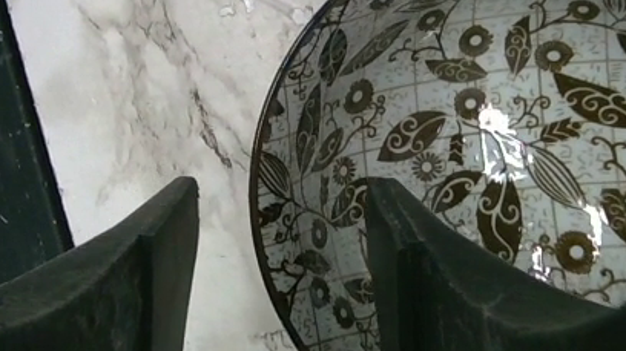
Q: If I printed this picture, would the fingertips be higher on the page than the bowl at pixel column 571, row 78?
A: No.
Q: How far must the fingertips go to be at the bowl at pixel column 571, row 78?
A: I'd put it at 81 mm.
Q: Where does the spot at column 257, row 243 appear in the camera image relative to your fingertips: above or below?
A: The spot at column 257, row 243 appears below the fingertips in the camera image.
